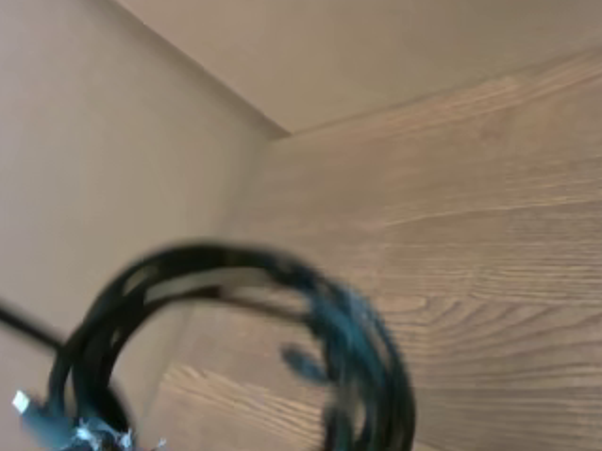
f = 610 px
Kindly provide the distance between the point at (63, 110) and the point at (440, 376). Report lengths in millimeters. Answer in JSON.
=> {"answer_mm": 639}
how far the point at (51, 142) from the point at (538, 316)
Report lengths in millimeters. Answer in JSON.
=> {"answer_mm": 682}
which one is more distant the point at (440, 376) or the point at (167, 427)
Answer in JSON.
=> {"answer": "point at (167, 427)"}
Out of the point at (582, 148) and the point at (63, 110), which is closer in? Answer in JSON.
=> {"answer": "point at (582, 148)"}
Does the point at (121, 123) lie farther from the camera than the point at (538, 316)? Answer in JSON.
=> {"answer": true}
